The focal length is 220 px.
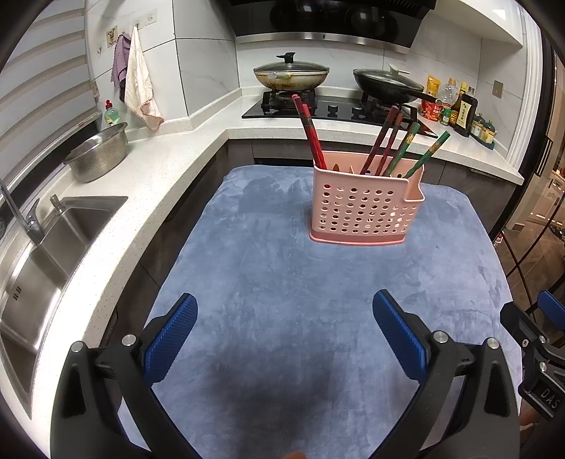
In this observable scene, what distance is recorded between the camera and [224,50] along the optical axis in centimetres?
74.1

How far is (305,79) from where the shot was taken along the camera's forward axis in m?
0.675

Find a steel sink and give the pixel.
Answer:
(46, 254)

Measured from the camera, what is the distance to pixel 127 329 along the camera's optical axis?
292 millimetres

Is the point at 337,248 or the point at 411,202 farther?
the point at 337,248

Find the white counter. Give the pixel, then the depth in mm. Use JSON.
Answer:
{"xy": [155, 184], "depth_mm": 430}

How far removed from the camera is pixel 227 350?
254 millimetres

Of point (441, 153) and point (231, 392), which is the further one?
point (441, 153)

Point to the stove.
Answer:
(328, 106)

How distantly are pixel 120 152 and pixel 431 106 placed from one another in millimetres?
1352

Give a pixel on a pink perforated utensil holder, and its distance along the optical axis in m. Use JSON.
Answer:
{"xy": [364, 212], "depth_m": 0.316}

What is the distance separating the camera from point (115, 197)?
40.7 centimetres

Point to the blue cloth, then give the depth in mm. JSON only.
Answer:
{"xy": [283, 275], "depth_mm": 334}

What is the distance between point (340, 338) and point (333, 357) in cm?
2.9

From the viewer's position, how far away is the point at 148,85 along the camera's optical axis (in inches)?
20.24

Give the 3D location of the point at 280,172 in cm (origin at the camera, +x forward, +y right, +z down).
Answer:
(53.5, -0.6, -14.3)

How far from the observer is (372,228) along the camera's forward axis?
34.1 cm

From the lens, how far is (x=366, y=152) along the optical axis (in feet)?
2.123

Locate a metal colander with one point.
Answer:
(99, 155)

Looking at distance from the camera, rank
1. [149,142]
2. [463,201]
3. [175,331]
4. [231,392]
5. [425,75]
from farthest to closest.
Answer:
[425,75] > [149,142] > [463,201] > [231,392] > [175,331]

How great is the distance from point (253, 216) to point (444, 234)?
16.25 inches

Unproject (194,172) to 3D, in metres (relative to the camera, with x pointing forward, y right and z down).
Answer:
(0.497, -0.222, -0.140)

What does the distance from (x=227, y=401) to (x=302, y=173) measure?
0.496 m
